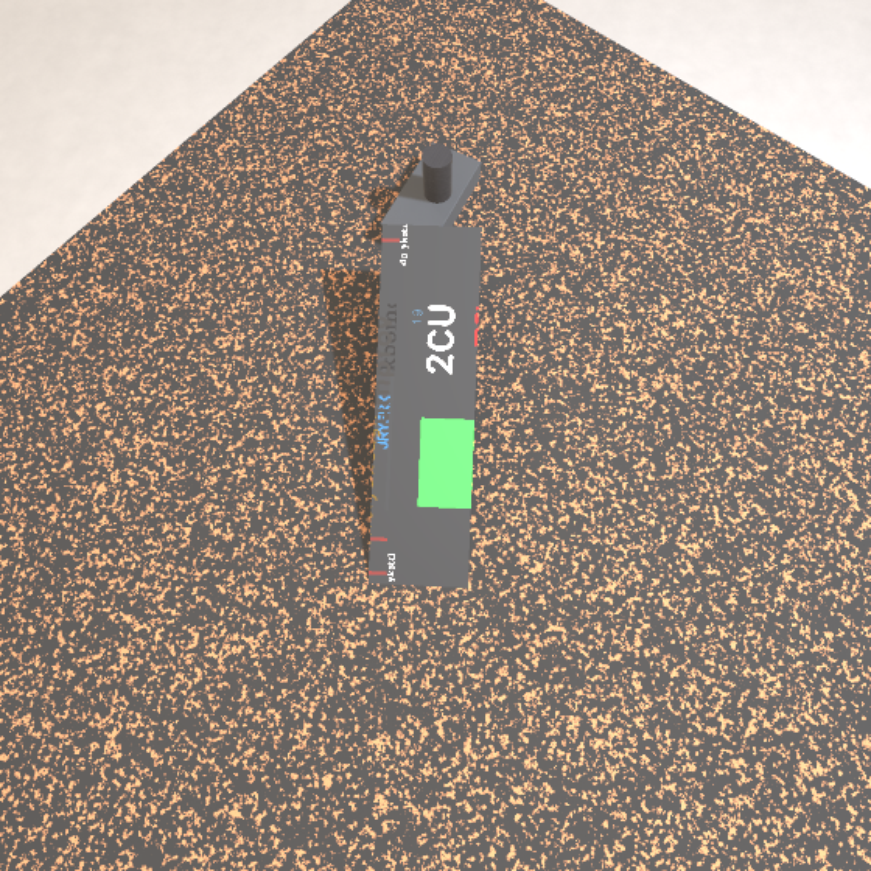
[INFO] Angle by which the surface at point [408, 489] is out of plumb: 74 degrees
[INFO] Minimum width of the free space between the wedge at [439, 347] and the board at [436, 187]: 0.5 inches
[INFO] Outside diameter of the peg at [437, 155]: 0.7 inches
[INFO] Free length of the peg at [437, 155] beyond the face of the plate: 1.1 inches
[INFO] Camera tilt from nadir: 17 degrees
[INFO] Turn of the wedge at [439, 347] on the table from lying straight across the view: 87 degrees
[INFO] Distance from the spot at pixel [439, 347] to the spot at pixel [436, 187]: 4.1 inches
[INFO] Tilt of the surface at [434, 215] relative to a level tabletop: 0 degrees
